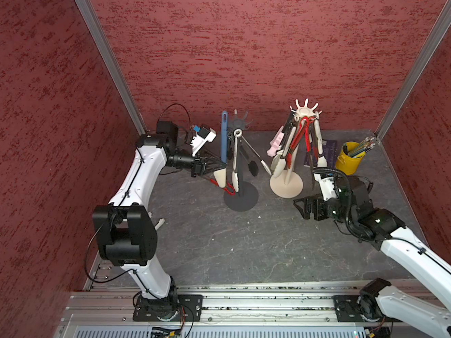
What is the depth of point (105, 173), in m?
0.95
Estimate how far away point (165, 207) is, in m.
0.97
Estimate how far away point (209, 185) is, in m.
1.04
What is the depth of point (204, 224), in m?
0.93
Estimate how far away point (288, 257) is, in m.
0.86
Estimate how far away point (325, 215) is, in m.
0.69
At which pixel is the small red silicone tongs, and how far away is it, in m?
(306, 119), 0.704 m
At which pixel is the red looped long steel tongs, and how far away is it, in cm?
(309, 121), 71.8 cm
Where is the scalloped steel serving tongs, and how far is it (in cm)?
(279, 161), 82.2 cm
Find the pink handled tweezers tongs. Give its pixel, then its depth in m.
(275, 144), 0.800 m
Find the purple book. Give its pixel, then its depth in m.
(330, 148), 1.160 m
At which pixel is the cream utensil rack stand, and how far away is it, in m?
(286, 184), 1.038 m
